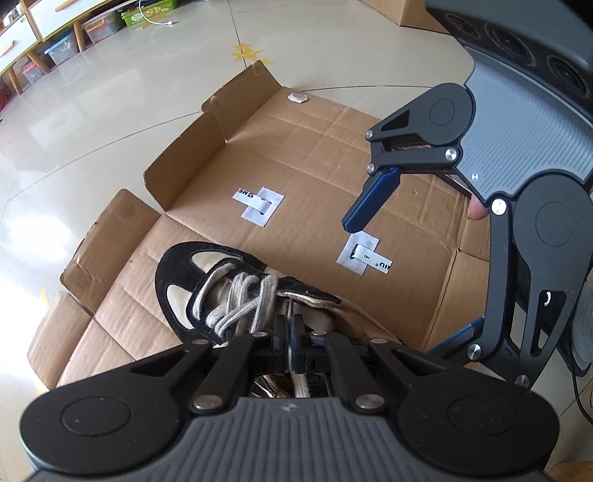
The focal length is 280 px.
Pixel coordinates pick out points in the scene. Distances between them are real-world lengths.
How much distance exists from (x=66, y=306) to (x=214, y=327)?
0.227 meters

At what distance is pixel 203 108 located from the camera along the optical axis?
0.313 meters

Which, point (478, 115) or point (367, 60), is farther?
point (367, 60)

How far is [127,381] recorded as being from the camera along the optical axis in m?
0.060

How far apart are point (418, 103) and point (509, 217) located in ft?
0.295

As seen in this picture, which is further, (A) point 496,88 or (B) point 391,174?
(B) point 391,174

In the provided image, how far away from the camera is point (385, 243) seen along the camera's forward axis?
0.913ft

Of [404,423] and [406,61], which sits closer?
[404,423]

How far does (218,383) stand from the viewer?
68mm

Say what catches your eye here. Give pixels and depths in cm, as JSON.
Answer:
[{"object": "cardboard", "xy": [315, 148], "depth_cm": 33.3}]

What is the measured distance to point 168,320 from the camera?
0.710ft

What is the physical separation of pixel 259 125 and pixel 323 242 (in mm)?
199

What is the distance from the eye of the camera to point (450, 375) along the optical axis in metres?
0.064

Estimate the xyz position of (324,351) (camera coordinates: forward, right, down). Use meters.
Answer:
(0.109, 0.015, 0.040)

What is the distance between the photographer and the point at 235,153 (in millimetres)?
335

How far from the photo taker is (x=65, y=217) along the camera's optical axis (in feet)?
1.055

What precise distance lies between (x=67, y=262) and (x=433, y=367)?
1.367ft

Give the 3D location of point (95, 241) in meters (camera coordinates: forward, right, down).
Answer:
(0.263, -0.225, -0.016)
